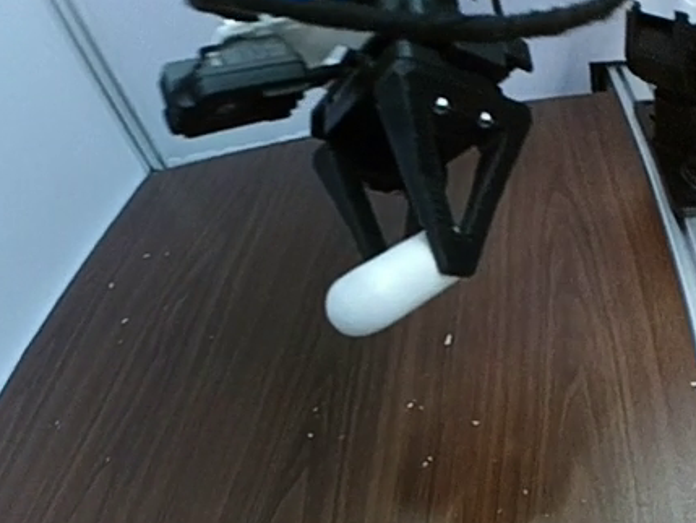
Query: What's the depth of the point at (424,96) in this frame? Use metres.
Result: about 0.196 metres
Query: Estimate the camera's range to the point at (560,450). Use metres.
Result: about 0.308 metres
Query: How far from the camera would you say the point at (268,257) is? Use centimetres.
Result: about 56.0 centimetres
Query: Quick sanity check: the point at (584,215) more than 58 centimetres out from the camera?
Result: no
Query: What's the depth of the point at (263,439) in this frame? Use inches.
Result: about 15.3 inches
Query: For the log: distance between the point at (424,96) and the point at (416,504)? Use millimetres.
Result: about 243 millimetres
